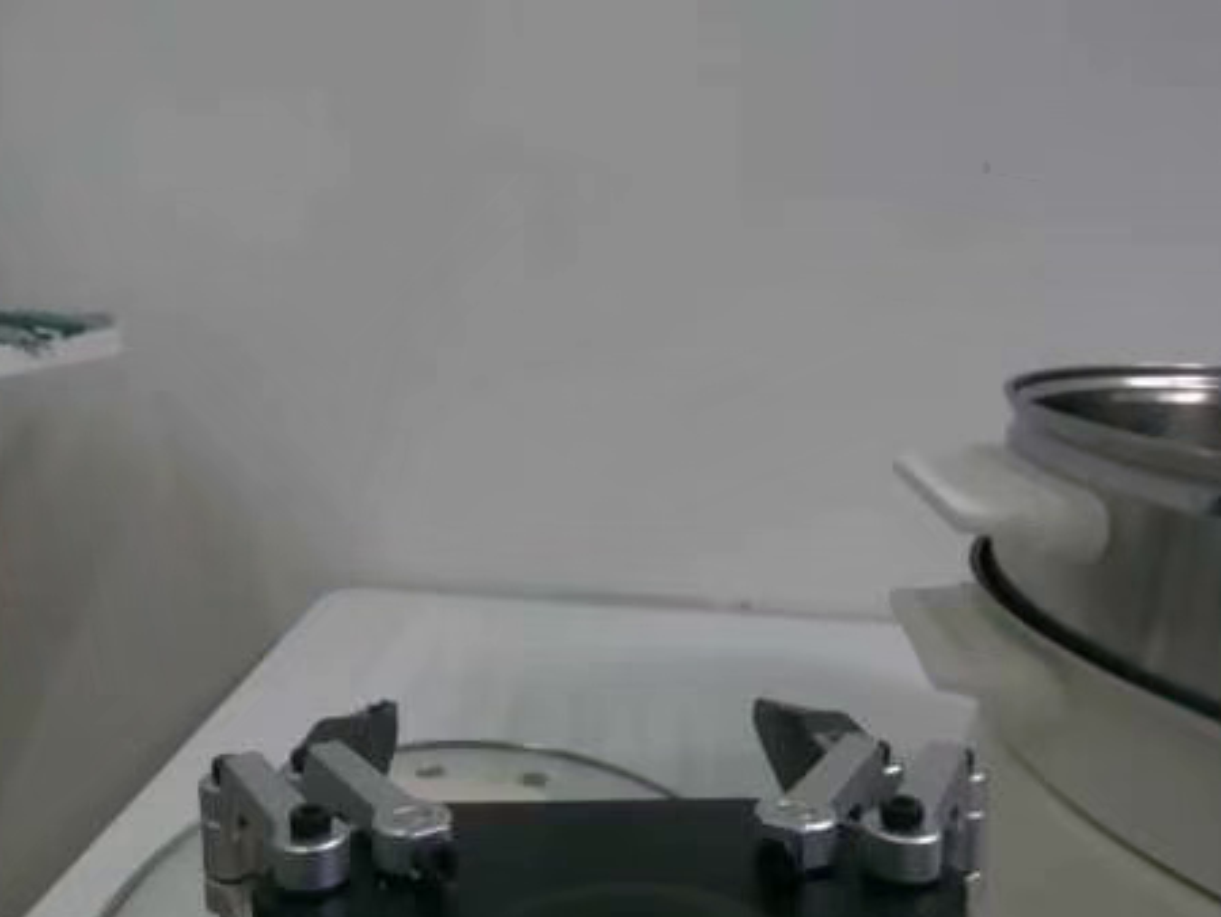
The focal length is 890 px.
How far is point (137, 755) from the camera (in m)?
0.815
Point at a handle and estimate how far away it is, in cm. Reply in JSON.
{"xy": [991, 495], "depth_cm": 29.4}
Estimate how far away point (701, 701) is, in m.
0.553
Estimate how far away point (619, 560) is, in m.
0.697
